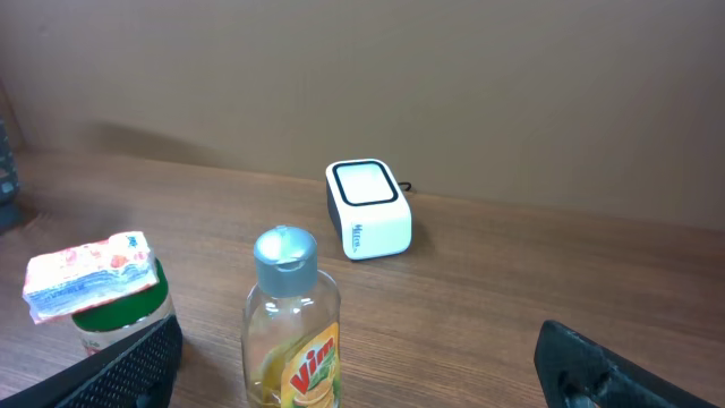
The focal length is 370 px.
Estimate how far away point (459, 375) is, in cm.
30.5
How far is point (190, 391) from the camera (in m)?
0.287
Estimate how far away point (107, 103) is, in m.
0.748
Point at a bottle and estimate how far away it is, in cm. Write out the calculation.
Location: (290, 330)
Endpoints: (244, 316), (338, 316)
Span in pixels = 338 - 244 = 94 px
True span ≈ 5.1 cm
Depth = focal length · true span / span in pixels = 370 · 5.1 / 94 = 20.1 cm
